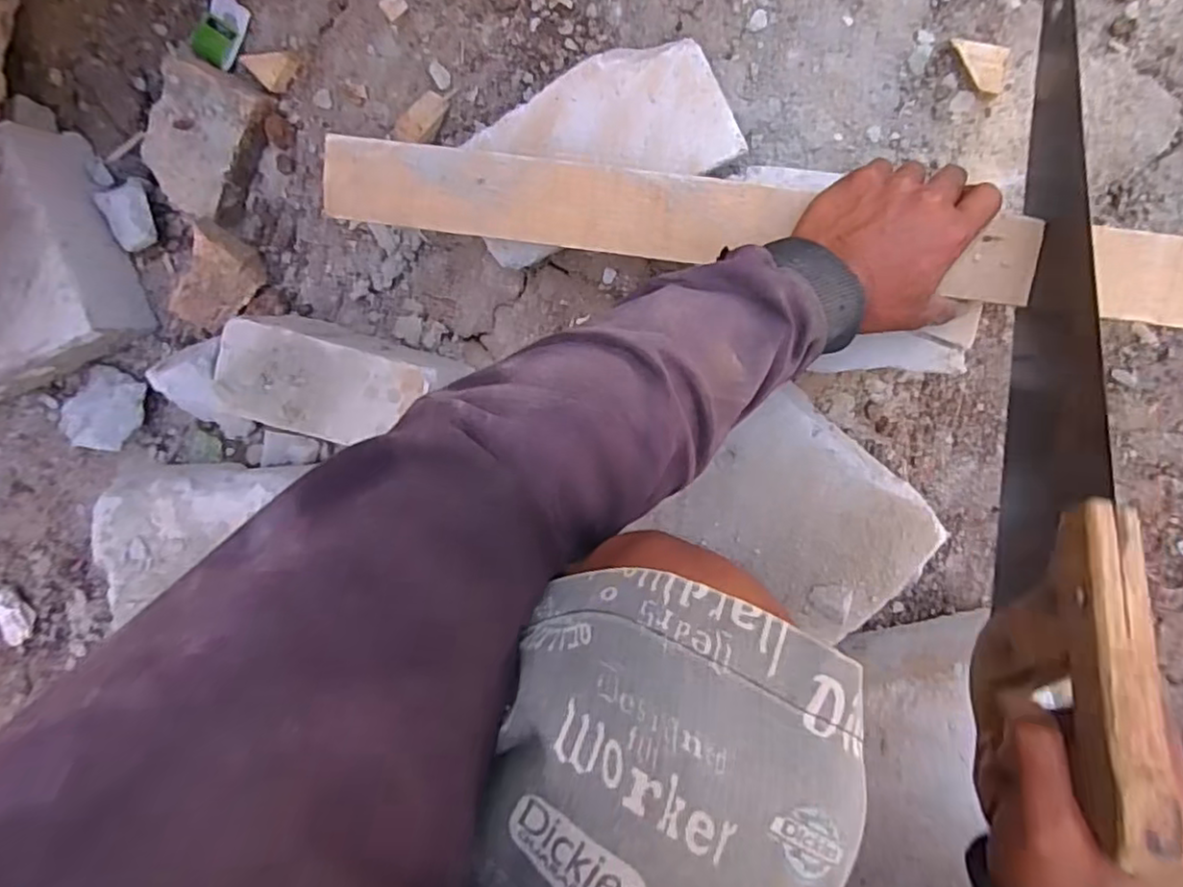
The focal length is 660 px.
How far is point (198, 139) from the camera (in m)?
0.555
